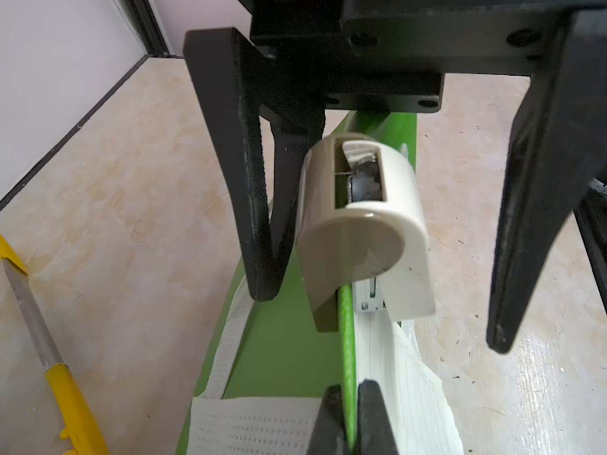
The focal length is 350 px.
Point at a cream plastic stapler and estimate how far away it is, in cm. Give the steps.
Location: (362, 235)
Endpoints: (295, 237), (424, 218)
Span in the image = sqrt((424 - 295)^2 + (237 - 218)^2) = 130 px
Actual span ≈ 3.3 cm
Depth = focal length * actual span / span in the image = 350 * 3.3 / 130 = 8.9 cm
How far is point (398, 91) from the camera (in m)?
0.13
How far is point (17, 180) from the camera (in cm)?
51.2
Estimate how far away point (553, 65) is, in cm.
8.0
